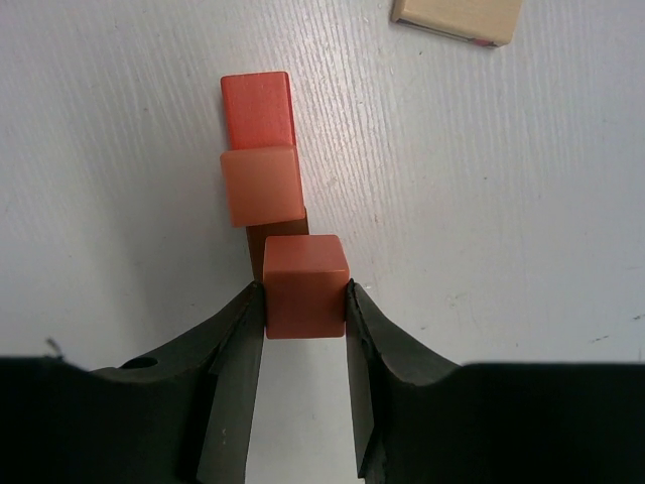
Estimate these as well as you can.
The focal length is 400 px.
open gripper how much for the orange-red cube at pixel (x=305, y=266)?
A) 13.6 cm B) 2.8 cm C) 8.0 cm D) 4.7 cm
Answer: B
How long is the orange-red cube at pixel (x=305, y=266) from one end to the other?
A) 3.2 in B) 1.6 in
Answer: B
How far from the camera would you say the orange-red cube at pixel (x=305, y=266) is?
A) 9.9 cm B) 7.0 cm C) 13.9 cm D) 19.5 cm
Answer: C
